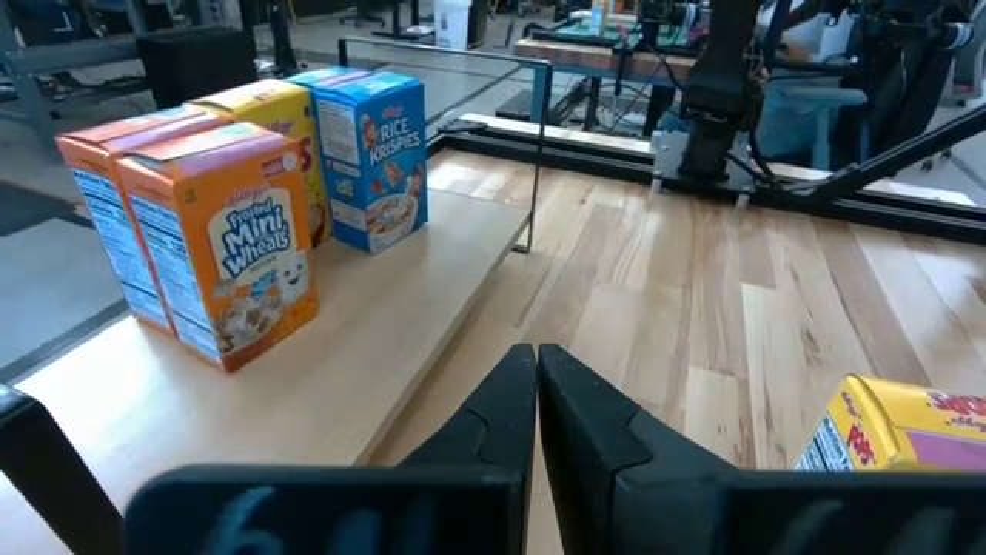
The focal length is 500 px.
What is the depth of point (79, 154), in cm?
25.0
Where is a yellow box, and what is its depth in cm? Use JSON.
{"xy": [895, 426], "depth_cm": 17.9}
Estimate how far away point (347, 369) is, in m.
0.30
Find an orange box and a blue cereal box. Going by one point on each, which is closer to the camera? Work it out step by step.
Orange box: pixel (213, 185), depth ≈ 24.1 cm
Blue cereal box: pixel (372, 107), depth ≈ 34.9 cm
Comparison: 24.1 < 34.9
Answer: orange box
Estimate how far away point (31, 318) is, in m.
1.59
